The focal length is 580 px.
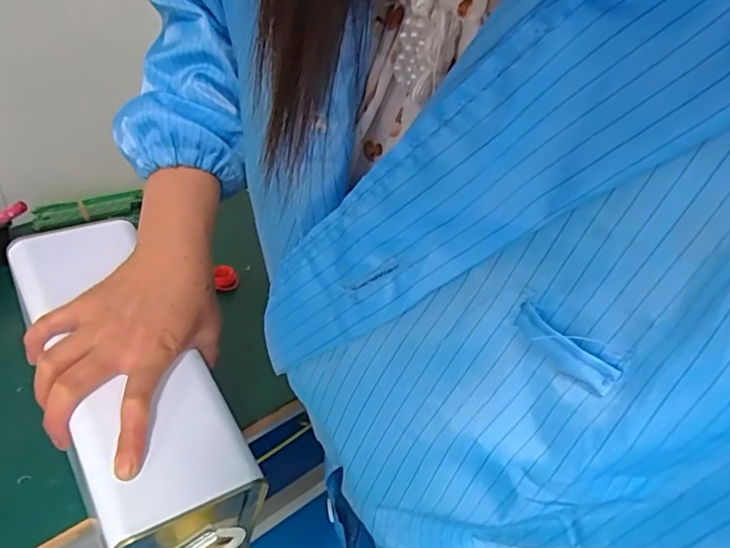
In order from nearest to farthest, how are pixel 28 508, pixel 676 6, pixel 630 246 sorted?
1. pixel 676 6
2. pixel 630 246
3. pixel 28 508

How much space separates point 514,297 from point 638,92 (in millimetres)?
60

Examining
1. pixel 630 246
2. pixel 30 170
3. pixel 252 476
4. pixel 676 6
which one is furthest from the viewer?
pixel 30 170

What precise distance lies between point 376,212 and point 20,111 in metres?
0.952

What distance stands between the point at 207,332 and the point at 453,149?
0.988 ft

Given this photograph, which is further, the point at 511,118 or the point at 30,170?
the point at 30,170

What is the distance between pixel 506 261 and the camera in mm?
173

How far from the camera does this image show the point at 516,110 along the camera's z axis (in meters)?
0.150

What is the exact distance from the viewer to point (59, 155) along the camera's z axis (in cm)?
98.3

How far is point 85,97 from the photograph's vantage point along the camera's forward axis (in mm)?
1020

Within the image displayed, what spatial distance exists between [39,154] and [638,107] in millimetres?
1024

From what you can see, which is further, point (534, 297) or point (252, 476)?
point (252, 476)

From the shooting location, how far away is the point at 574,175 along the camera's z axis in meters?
0.155

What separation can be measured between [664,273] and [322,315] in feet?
0.344

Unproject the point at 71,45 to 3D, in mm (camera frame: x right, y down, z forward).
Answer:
(-509, -393, 984)

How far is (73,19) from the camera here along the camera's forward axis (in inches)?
38.35

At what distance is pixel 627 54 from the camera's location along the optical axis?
0.460 feet

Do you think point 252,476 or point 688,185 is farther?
point 252,476

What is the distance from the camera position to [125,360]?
37.7 centimetres

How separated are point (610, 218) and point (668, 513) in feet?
0.280

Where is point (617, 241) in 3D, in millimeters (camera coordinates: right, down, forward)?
(63, -8, 156)

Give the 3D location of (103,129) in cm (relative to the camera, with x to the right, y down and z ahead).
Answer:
(-49.1, -26.8, 106.2)

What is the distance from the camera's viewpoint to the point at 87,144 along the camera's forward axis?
1.030 meters
